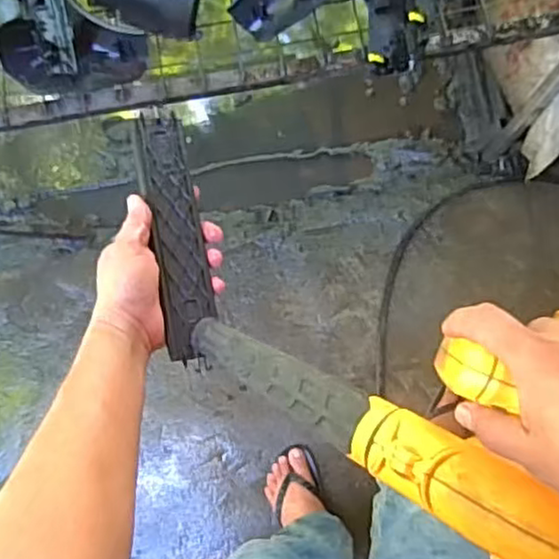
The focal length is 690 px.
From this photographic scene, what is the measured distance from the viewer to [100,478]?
1.492 ft

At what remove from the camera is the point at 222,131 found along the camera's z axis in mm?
1684

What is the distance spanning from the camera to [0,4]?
0.867 m

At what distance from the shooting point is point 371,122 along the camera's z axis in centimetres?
246.0

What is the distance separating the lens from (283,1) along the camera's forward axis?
938mm

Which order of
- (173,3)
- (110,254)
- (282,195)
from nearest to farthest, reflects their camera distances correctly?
(110,254)
(173,3)
(282,195)

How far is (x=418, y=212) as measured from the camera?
150.4cm

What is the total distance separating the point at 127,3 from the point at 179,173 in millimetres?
389

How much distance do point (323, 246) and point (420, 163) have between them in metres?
0.305

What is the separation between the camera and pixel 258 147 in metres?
1.727

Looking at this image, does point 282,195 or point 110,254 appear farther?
point 282,195

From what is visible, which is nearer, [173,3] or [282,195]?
[173,3]

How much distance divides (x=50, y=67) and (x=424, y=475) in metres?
0.670

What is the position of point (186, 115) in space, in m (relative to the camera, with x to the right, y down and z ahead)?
(-0.227, -0.391, 1.661)

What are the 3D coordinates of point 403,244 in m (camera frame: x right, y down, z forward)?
(0.258, -0.073, 1.490)

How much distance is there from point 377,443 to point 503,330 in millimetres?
130

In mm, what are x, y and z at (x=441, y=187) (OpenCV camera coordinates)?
(344, -196, 1524)

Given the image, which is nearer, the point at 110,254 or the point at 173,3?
the point at 110,254

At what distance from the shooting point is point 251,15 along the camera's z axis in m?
0.947

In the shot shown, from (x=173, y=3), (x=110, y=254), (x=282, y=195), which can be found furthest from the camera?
(x=282, y=195)

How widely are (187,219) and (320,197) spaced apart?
0.996 m

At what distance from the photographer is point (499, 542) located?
0.406 metres
